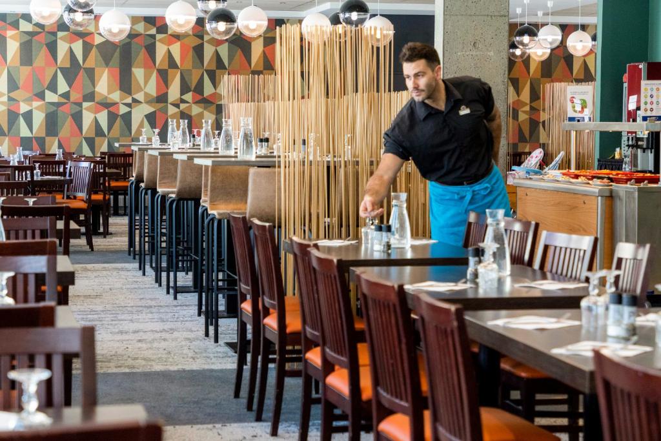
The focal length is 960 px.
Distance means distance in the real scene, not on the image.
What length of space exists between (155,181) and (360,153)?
4272mm

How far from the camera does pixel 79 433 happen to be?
1280mm

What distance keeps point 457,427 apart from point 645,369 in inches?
32.5

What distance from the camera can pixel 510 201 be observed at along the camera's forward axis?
34.9ft

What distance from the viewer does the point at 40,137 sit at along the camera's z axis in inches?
671

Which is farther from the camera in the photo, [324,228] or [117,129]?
[117,129]

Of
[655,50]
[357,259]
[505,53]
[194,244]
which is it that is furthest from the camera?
[655,50]

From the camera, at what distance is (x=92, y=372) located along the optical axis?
1844 mm

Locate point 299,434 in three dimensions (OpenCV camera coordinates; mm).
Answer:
(-132, 904, 4051)

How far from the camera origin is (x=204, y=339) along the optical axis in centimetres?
641

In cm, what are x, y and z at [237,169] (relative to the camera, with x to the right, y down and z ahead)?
(-67, -37, 689)

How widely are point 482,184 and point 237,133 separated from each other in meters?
6.86

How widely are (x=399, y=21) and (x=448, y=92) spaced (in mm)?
11961

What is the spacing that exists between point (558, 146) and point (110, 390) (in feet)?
36.1

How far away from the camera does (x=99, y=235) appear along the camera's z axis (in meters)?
12.5

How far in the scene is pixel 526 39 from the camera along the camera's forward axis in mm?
13586

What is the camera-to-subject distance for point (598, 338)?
255 centimetres

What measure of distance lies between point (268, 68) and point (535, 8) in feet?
16.1

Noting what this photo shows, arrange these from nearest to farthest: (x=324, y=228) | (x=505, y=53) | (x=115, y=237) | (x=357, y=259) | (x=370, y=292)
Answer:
(x=370, y=292)
(x=357, y=259)
(x=324, y=228)
(x=505, y=53)
(x=115, y=237)

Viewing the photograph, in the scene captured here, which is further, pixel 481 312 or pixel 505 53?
pixel 505 53

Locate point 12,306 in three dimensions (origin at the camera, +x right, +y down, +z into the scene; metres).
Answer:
(-0.69, 0.19, 2.09)

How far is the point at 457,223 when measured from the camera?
5.25m
